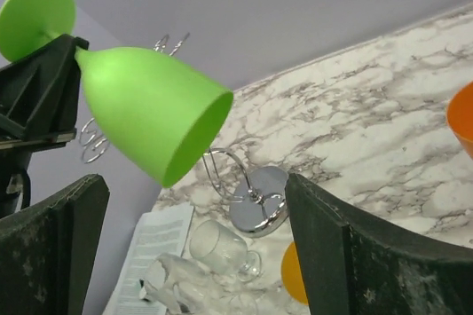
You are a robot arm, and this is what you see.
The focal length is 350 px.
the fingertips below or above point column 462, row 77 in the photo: below
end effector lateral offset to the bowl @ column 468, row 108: right 0.26 m
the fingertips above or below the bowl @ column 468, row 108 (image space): below
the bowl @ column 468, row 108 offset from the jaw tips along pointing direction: 0.15 m
